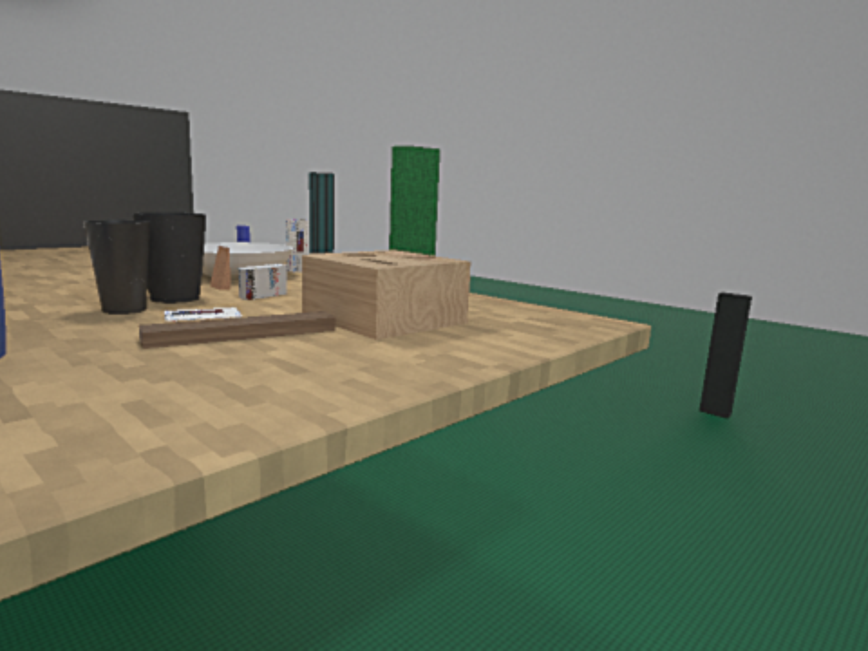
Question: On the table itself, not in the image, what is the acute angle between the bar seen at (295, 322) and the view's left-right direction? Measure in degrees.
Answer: 32

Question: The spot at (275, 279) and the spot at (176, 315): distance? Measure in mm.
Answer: 176

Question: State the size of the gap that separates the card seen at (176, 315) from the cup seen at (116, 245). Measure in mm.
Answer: 26

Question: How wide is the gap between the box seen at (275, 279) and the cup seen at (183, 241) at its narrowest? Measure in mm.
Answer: 47

